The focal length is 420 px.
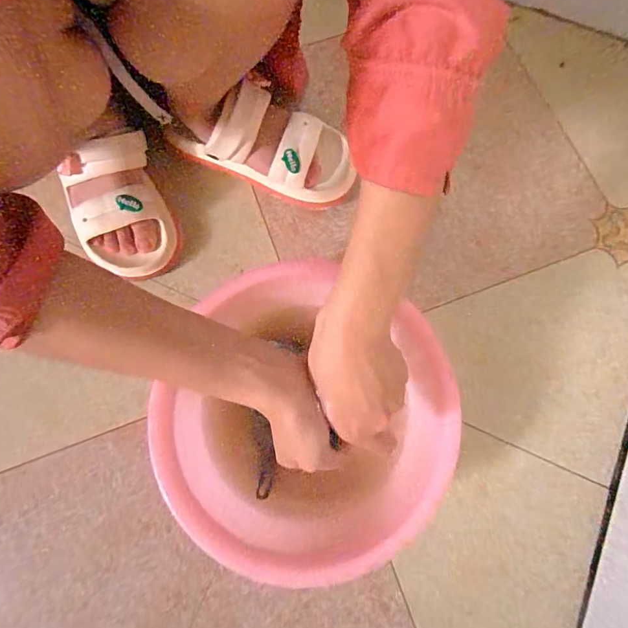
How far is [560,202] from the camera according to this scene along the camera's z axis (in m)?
0.552

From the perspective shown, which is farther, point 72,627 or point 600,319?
point 600,319

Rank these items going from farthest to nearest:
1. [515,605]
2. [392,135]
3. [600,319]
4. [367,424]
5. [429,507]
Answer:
[600,319]
[515,605]
[429,507]
[367,424]
[392,135]

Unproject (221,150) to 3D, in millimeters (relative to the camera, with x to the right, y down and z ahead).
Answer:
(-108, -193, 477)

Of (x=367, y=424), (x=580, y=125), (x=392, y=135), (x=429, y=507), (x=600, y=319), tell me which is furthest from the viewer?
(x=580, y=125)

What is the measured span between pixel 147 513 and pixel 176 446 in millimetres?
125

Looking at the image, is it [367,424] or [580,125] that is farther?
[580,125]

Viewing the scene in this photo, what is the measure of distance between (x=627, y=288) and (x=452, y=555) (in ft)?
1.245

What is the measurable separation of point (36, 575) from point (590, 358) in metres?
0.668

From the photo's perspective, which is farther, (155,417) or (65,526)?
(65,526)

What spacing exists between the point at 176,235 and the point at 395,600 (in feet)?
1.552

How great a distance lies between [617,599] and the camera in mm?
415

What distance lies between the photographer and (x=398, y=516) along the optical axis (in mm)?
382

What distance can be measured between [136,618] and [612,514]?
51.1 centimetres

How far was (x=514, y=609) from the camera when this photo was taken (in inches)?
18.08

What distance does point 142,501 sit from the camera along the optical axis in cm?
48.2

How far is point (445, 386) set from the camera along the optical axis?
399 mm

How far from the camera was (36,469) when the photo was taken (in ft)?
1.603

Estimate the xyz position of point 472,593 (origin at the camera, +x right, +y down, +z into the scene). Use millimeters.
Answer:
(168, 293, 465)

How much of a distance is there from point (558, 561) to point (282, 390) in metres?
0.374

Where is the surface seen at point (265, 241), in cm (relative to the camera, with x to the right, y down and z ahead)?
(-6.2, -9.6, 53.1)

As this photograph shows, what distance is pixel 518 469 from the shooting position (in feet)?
1.563

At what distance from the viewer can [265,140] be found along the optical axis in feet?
1.569
